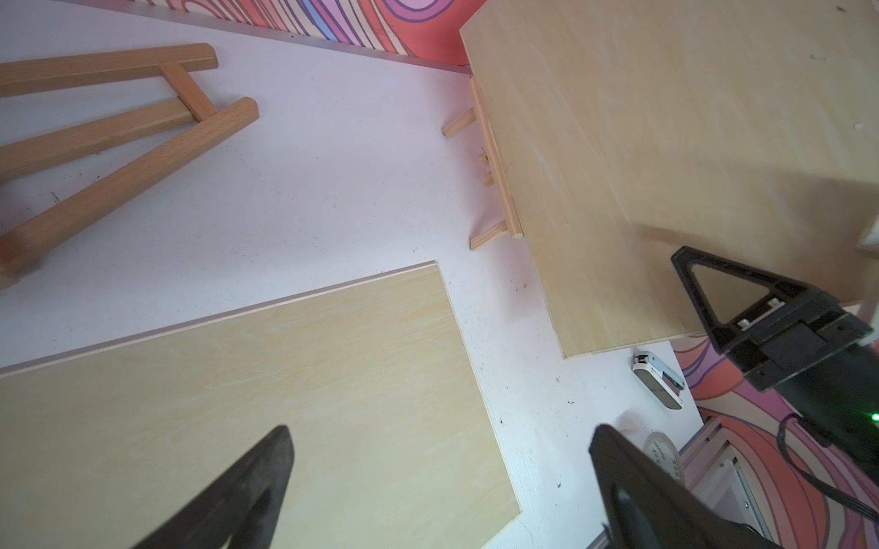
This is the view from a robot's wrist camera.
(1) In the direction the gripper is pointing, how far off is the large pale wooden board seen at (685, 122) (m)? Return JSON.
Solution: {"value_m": 0.25}
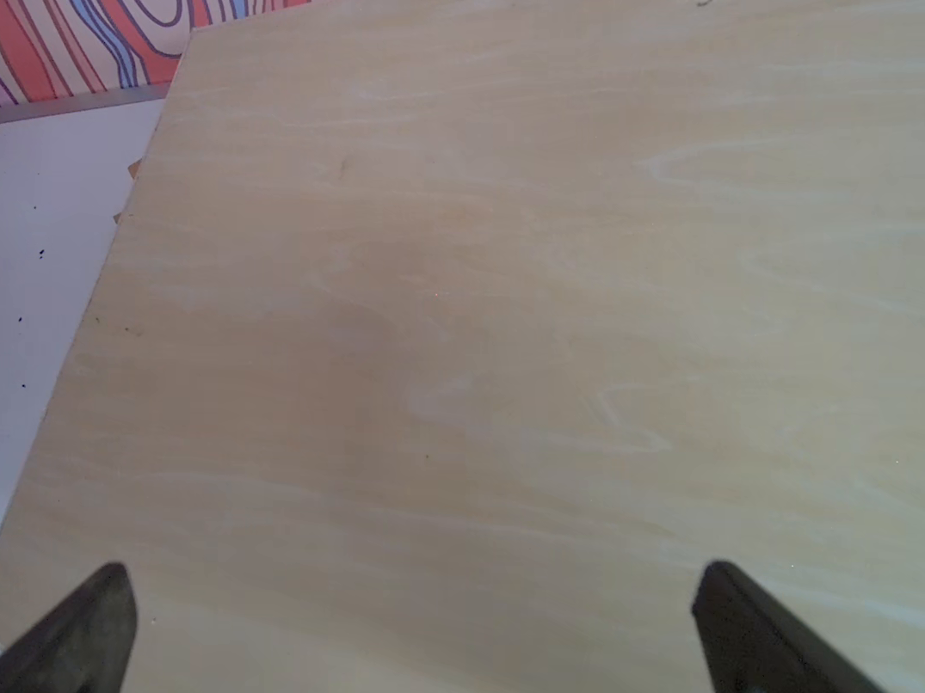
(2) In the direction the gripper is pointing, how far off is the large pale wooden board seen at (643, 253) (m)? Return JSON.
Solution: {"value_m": 0.11}
